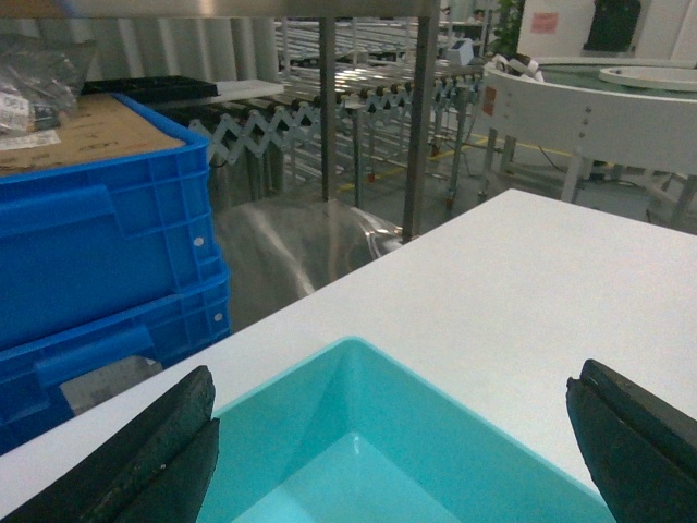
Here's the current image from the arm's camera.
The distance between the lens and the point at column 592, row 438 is 9.7 cm.
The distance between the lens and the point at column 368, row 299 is 58.3 cm.
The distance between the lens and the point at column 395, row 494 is 33.6 cm.
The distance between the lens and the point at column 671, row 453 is 7.5 cm.
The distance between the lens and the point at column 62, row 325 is 43.9 cm.
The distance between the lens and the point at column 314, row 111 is 167.9 cm.
